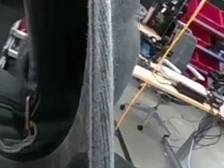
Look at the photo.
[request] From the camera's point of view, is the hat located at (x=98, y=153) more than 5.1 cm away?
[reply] yep
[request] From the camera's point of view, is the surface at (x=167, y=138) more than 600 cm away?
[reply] nope
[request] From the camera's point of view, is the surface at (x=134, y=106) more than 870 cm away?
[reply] nope
